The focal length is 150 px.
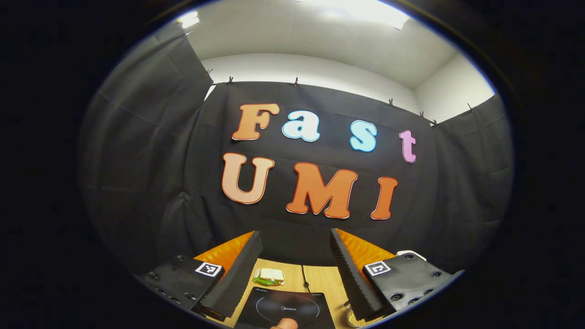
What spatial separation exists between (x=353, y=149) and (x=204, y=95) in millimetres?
1215

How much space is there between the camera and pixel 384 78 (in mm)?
1844

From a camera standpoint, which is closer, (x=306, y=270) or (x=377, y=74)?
(x=306, y=270)

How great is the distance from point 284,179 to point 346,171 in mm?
341

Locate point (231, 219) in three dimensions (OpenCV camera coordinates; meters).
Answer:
(-0.362, 0.363, 0.769)

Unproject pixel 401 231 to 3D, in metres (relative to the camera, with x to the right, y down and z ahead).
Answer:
(0.681, 0.457, 0.620)

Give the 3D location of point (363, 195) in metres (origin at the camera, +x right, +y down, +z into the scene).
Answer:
(0.397, 0.187, 0.728)

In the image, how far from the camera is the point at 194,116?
2.753 feet

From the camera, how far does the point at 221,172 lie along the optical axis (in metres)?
0.832

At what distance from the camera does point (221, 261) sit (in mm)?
76

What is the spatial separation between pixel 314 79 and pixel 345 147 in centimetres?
170.3

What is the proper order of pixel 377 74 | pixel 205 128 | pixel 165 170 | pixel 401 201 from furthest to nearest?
pixel 377 74, pixel 205 128, pixel 401 201, pixel 165 170

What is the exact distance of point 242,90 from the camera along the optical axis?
1019mm

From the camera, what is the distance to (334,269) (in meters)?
0.607

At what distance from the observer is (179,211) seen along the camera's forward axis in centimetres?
63.2

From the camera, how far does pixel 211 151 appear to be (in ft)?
2.847

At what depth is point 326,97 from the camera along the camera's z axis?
95.5 cm

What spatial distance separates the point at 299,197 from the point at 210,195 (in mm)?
549

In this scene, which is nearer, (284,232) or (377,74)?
(284,232)

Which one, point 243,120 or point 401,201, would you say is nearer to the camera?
point 401,201

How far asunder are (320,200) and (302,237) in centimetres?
25.9

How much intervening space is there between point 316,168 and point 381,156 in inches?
17.03

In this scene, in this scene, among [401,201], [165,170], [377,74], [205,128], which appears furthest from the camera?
[377,74]
